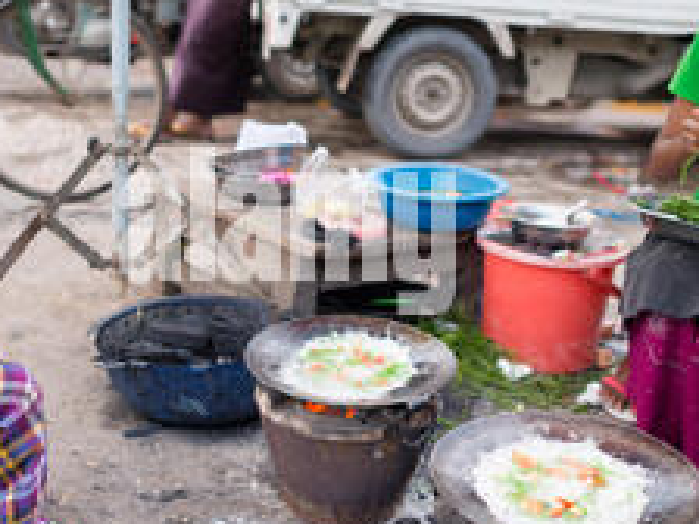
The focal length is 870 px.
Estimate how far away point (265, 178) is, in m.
3.551
